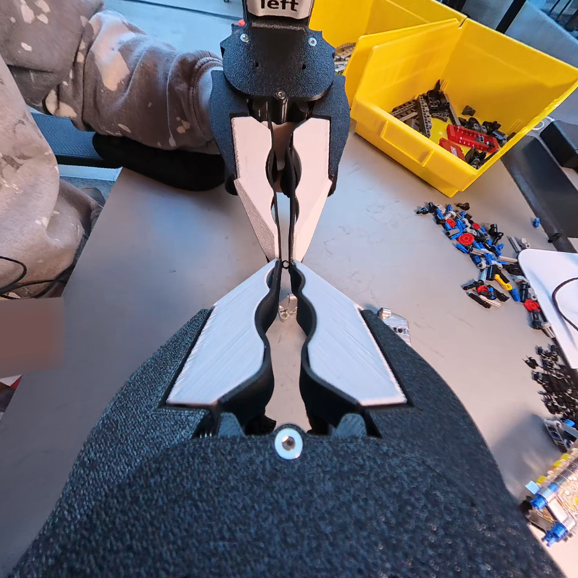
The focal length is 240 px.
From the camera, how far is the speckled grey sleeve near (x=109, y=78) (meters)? 0.257 m
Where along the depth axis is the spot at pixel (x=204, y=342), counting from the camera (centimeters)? 8.2 cm
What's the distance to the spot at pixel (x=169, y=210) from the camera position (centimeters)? 28.0 cm
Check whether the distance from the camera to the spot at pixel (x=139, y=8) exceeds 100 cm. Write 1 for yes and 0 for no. 1
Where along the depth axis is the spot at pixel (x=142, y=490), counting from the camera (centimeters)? 4.5 cm
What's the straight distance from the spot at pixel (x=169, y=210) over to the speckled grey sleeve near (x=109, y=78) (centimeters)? 14.4 cm
